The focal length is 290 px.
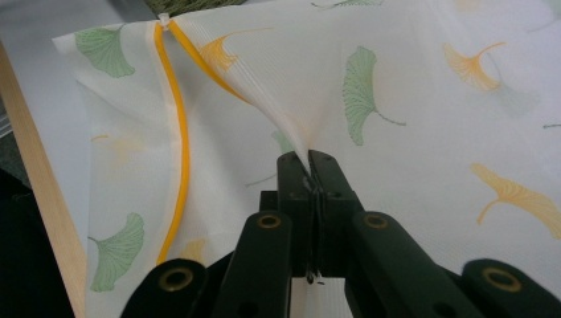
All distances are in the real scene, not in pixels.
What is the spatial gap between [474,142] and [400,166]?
6.0cm

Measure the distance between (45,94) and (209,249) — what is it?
0.229 m

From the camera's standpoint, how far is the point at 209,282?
6.1 cm

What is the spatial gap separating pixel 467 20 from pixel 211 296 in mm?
311

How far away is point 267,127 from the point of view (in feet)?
0.774

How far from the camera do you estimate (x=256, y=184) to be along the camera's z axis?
219mm

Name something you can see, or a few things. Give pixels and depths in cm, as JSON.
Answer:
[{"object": "orange zipper", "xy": [184, 134], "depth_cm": 24.0}]

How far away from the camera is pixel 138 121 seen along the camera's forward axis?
0.252 m

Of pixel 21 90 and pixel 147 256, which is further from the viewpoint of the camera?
pixel 21 90

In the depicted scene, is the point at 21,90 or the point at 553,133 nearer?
the point at 553,133

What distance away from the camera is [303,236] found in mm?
83

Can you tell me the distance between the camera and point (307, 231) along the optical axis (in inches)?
3.28

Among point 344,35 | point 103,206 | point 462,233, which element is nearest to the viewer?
point 462,233

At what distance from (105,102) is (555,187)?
35.5cm

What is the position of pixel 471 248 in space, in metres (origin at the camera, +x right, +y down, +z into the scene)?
(0.128, 0.060, 0.190)

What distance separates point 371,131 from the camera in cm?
22.7

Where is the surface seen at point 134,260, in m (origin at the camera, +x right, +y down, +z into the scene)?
(-0.105, 0.074, 0.207)

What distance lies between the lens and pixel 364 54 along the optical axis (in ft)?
0.828
